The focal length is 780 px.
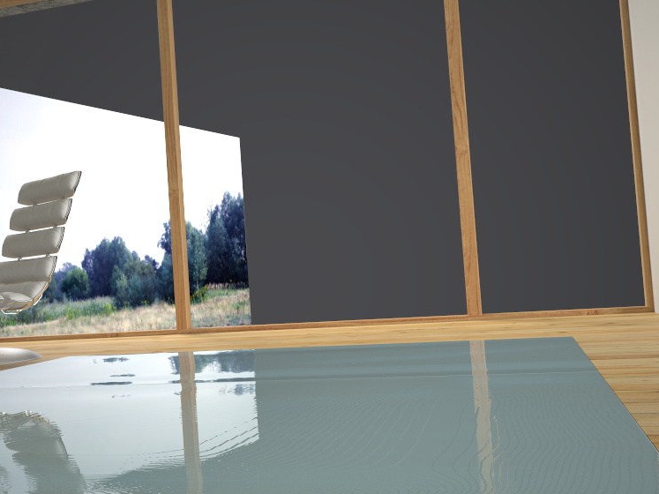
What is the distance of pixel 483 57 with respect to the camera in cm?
472

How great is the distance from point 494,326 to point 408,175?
45.5 inches

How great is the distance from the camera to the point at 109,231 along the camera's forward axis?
17.3 ft

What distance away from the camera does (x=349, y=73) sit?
193 inches

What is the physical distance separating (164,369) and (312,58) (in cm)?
260

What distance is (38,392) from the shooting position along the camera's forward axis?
8.36 feet

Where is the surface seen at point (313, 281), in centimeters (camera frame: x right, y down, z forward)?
(-10, 22, 493)

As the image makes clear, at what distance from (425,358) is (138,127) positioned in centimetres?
312

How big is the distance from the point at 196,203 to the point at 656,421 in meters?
3.91

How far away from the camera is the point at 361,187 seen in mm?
4873

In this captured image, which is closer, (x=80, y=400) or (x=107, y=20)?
(x=80, y=400)

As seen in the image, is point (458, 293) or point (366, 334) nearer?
point (366, 334)

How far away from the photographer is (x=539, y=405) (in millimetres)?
1813

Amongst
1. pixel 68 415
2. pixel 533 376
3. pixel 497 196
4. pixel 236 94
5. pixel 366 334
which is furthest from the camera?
pixel 236 94

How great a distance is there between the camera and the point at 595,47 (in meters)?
4.58

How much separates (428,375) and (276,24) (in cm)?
324

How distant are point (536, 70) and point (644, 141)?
0.74 metres

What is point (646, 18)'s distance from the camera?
4377 millimetres

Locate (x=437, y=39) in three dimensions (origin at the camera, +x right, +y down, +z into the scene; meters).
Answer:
(0.65, -1.26, 4.78)

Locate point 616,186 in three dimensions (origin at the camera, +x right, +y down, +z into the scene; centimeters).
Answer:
(162, -34, 454)

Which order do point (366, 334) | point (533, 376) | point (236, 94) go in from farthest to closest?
1. point (236, 94)
2. point (366, 334)
3. point (533, 376)

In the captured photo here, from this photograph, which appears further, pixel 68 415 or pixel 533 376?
pixel 533 376

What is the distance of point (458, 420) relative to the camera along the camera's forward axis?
1.69 meters
